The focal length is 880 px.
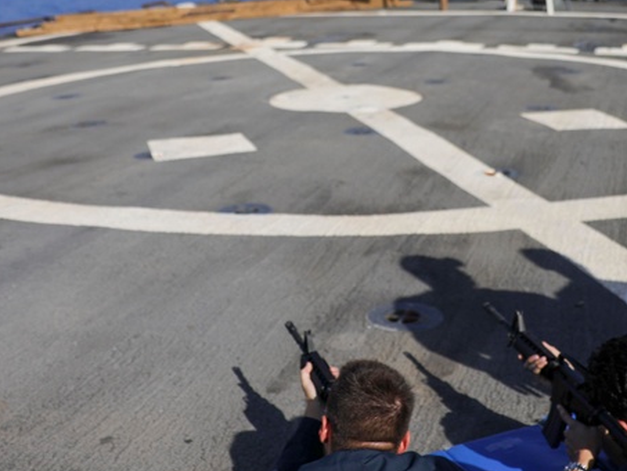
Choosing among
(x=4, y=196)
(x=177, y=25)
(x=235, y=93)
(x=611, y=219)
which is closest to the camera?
(x=611, y=219)

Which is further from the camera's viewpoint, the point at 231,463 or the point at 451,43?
the point at 451,43

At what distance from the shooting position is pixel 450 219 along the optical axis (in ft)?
20.6

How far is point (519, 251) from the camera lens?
5622 mm

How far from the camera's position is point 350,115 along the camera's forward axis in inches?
388

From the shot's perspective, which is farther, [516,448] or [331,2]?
[331,2]

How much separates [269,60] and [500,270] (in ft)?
31.5

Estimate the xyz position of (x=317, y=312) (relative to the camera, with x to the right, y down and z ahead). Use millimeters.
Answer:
(31, 421, 4928)

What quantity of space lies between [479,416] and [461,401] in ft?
0.47

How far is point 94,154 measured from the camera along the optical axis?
8522 millimetres

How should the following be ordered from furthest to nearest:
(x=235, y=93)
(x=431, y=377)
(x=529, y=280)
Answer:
1. (x=235, y=93)
2. (x=529, y=280)
3. (x=431, y=377)

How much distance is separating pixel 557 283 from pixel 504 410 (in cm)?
146

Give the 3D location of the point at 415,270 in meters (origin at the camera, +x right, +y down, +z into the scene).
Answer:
(0.63, 0.22, 5.41)

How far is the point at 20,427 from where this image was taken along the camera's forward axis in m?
3.96

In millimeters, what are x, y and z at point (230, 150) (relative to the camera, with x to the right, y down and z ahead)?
(-767, -808, 8432)

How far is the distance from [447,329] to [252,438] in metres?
1.34

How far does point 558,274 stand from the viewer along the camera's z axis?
5246 millimetres

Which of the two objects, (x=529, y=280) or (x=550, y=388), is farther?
(x=529, y=280)

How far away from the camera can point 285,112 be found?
10.1 meters

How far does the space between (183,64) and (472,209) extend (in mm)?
8782

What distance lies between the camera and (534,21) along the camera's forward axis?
18902 millimetres

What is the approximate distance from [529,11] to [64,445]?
1985 cm

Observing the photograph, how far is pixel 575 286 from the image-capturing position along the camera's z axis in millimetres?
5070
